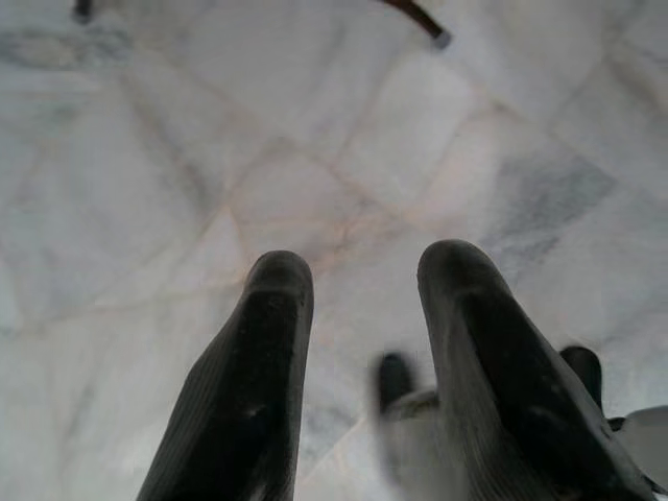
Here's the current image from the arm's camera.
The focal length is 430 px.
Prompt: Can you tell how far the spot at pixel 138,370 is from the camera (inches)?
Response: 26.9 in

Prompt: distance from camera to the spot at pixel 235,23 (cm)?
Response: 81.6 cm

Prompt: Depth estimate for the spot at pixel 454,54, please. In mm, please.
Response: 725 mm

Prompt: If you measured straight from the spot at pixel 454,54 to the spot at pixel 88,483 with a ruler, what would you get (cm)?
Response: 92.8 cm

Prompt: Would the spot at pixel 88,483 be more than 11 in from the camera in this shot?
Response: yep

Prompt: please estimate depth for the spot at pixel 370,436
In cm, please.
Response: 65.4 cm

